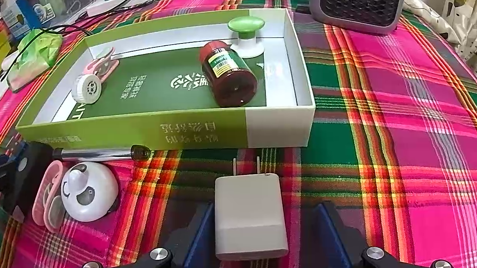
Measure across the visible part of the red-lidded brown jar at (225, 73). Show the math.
True size ≈ 2.8 cm
Edge pixels: (208, 81), (246, 64)
Size in the image = √((246 - 208)² + (81 - 64)²) = 42 px
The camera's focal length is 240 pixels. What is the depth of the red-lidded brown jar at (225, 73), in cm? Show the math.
Distance from the camera = focal length · true size / size in the image = 240 · 2.8 / 42 = 16.0 cm
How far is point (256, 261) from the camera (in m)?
0.110
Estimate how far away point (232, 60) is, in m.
0.156
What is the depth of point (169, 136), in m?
0.137
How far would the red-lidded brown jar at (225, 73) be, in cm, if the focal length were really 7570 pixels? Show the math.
Distance from the camera = focal length · true size / size in the image = 7570 · 2.8 / 42 = 504.7 cm
